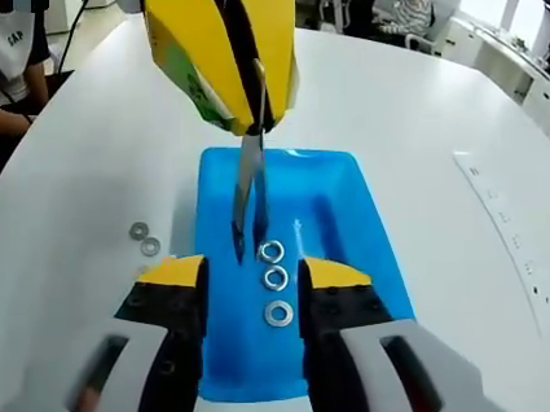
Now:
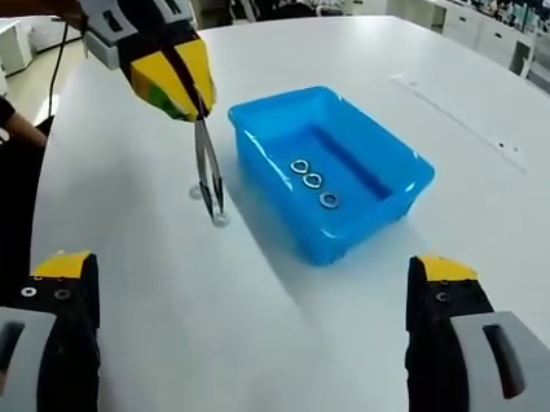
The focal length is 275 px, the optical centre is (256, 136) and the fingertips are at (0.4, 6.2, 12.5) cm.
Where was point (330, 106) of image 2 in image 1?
[346, 183]
